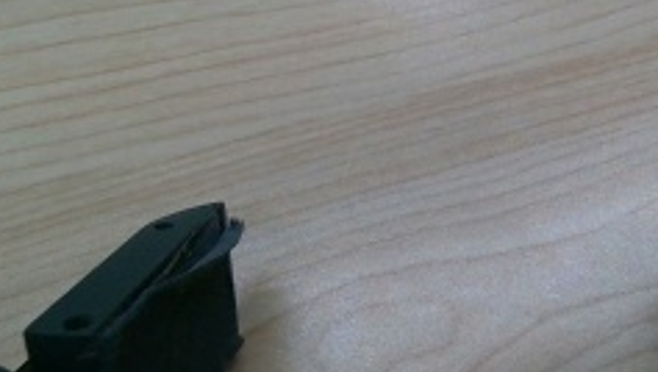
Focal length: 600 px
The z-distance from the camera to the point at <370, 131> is 4.8 inches.
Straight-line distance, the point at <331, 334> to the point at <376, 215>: 0.9 inches.
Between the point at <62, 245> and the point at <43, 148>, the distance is 0.9 inches.
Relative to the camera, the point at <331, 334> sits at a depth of 4.0 inches.
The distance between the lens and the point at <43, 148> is 5.1 inches.
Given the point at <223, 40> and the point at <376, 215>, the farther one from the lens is the point at <223, 40>.
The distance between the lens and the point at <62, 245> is 4.6 inches.
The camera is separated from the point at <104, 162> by 5.0 inches.
